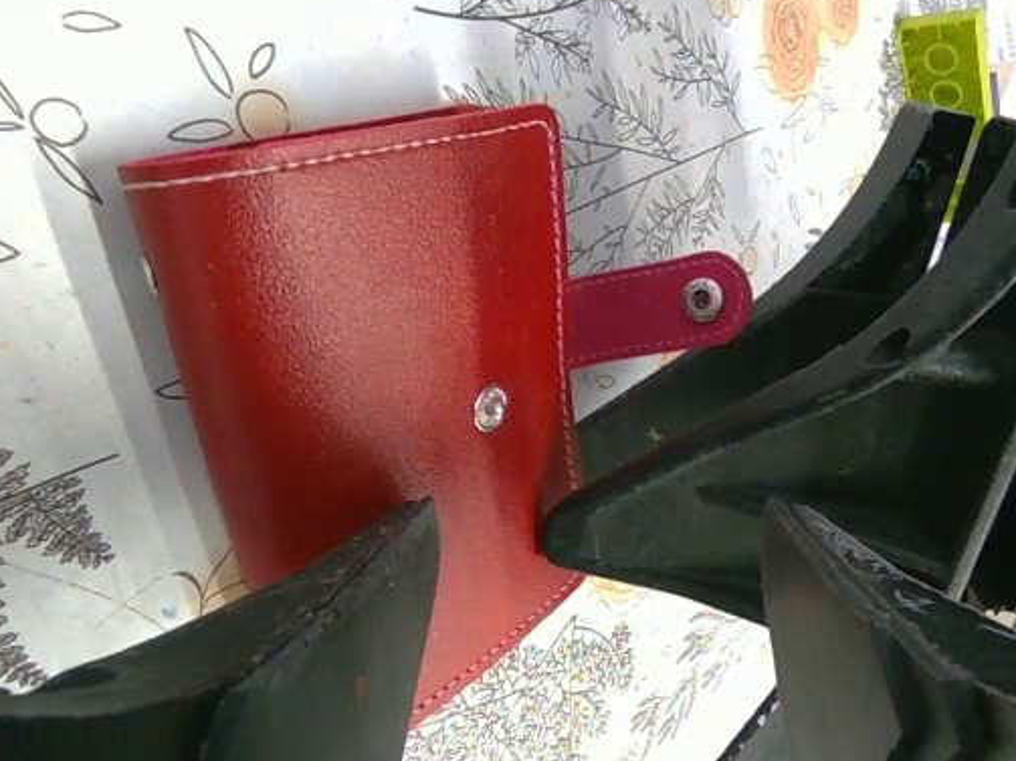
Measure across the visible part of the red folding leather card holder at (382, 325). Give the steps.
Actual size ≈ 8.8 cm
Edge pixels: (226, 524), (556, 126)
Size in pixels = sqrt((556 - 226)^2 + (524 - 126)^2) = 517 px
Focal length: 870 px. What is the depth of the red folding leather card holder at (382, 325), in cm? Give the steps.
Distance from the camera = focal length * actual size / size in pixels = 870 * 8.8 / 517 = 14.8 cm
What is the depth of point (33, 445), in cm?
12.2
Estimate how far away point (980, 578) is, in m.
0.171
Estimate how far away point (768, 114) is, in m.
0.277
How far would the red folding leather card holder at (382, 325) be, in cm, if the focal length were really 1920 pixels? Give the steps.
Distance from the camera = focal length * actual size / size in pixels = 1920 * 8.8 / 517 = 32.7 cm
